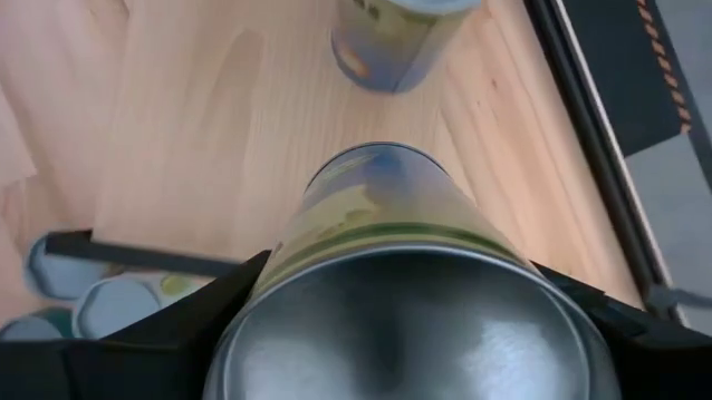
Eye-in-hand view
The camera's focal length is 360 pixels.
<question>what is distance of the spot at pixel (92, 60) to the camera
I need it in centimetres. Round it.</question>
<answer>35 centimetres</answer>
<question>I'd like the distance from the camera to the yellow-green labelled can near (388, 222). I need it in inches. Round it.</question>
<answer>3 inches</answer>
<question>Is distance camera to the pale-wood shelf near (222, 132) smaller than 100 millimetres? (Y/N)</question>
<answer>N</answer>
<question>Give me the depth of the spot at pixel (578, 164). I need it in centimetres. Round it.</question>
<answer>39 centimetres</answer>
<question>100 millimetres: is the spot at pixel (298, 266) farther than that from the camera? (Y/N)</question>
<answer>N</answer>
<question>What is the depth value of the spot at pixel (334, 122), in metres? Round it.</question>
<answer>0.23 metres</answer>
